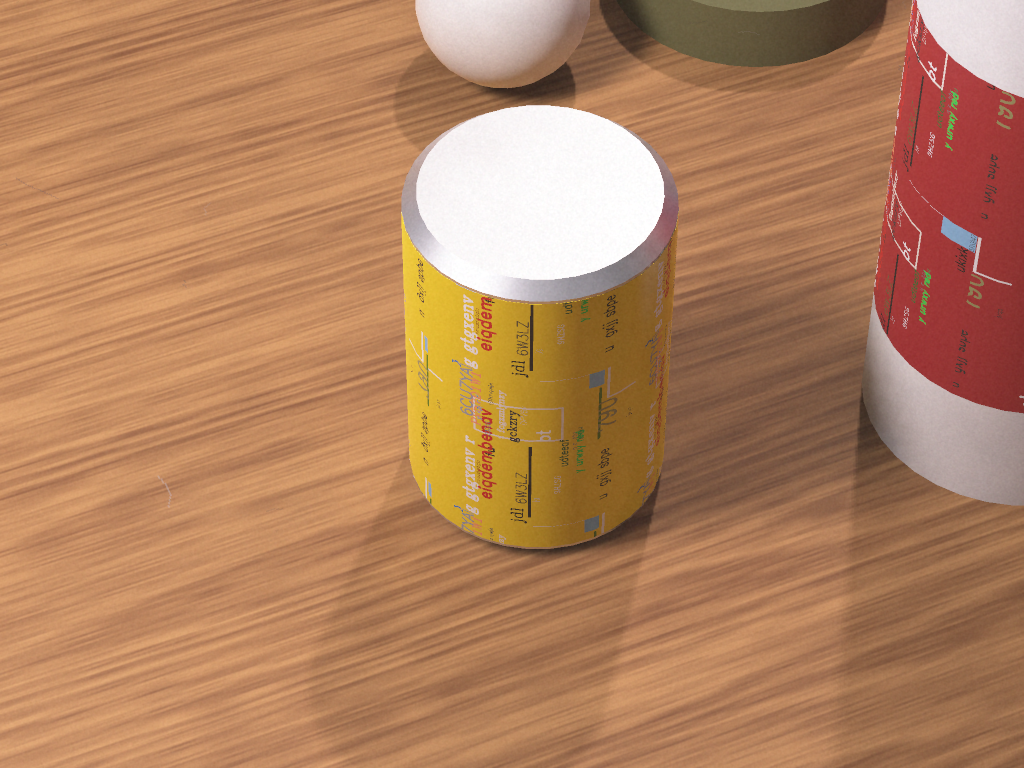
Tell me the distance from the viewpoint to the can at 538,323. Around 79.0cm.
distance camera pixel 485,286 Around 78.6cm.
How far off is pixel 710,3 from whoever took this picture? Around 98.6cm.
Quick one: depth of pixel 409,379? Around 84.8cm.
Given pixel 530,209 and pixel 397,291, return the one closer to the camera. Pixel 530,209.
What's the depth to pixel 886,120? Around 98.4cm.
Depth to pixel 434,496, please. Around 86.5cm.
